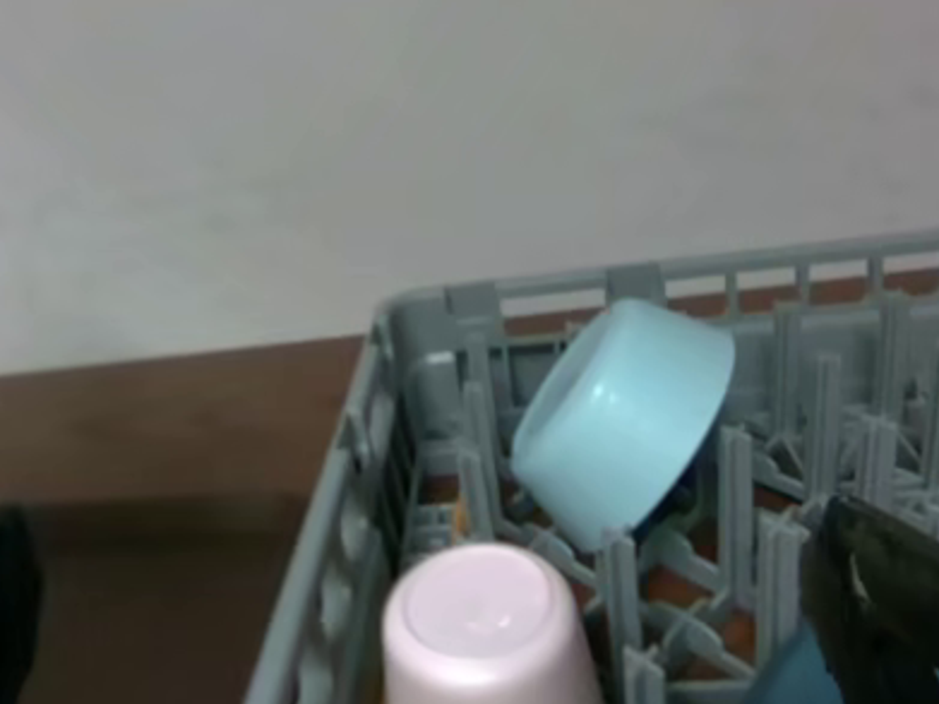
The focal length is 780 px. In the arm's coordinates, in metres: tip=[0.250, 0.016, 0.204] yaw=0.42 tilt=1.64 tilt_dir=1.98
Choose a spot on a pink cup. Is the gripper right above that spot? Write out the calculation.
Pink cup: at (491, 659)
Where the gripper would land: below the image
Gap right in the image ≈ 0.001 m
Gap up in the image ≈ 0.083 m
Image right, in the arm's axes = (cos(yaw), sin(yaw)) = (cos(0.42), sin(0.42)) = (0.913, 0.408)
Image up, in the arm's axes = (-sin(yaw), cos(yaw)) = (-0.408, 0.913)
Move = gap right × image right + gap up × image up = 0.001 × (0.913, 0.408) + 0.083 × (-0.408, 0.913) = (-0.033, 0.076) m
New position = tip + move = (0.250, 0.016) + (-0.033, 0.076) = (0.217, 0.092) m
Length of the move = √((-0.033)² + 0.076²) = 0.083 m
Lined up (within 0.02 m)? 0.083 ≥ 0.02, so no
